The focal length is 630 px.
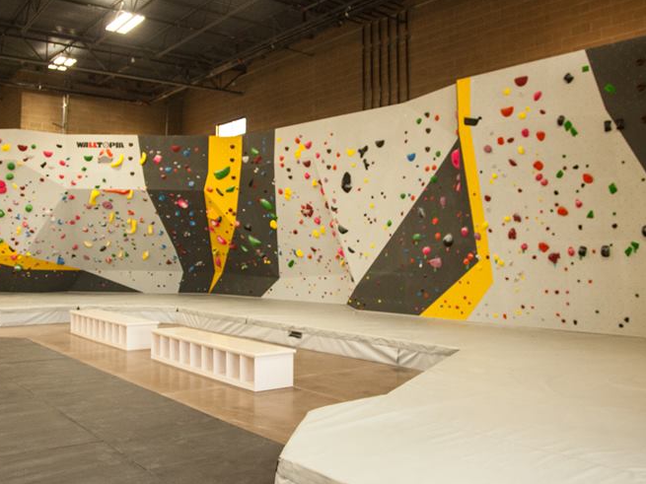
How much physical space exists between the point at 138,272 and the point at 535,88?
246 inches

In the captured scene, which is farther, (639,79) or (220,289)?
(220,289)

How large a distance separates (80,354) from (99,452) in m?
2.91

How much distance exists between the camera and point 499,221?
562cm

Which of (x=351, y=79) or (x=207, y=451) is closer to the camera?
(x=207, y=451)

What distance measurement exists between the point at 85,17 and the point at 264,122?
12.3ft

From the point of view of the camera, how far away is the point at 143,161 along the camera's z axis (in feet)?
28.5

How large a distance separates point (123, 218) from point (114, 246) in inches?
20.6

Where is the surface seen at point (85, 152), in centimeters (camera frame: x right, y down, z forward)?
(-328, -124, 868)

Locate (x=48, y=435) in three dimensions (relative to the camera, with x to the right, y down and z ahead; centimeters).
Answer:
(-135, 95, 313)

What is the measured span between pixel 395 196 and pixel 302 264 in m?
1.98

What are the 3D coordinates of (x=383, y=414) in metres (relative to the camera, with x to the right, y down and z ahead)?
(0.25, 0.72, 2.64)

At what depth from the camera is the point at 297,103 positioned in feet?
38.4

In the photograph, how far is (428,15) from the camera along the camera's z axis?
9.18m

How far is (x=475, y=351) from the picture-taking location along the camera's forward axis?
4.21 m

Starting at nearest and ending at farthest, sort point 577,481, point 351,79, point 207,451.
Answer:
point 577,481 → point 207,451 → point 351,79

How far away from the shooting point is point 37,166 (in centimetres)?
853

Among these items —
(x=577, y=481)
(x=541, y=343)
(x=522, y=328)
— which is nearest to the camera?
(x=577, y=481)

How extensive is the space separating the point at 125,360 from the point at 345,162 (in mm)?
3275

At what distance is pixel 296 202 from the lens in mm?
7873

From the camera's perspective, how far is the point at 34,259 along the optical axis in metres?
8.84

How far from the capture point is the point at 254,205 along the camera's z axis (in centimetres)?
830

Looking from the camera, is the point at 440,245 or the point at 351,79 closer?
the point at 440,245
